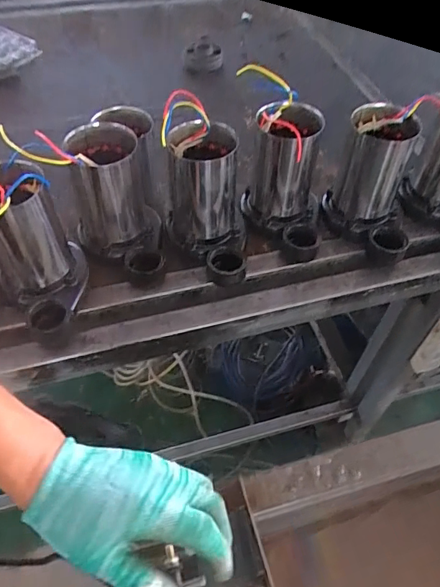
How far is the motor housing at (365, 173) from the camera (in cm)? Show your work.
Endpoints: (389, 102), (372, 263)
Actual span ≈ 23.2 cm
Apparent span = √((389 - 372)² + (263 - 102)²) = 162 px
Focal length ≈ 470 px
Distance = focal length · actual span / apparent span = 470 · 23.2 / 162 = 67.3 cm
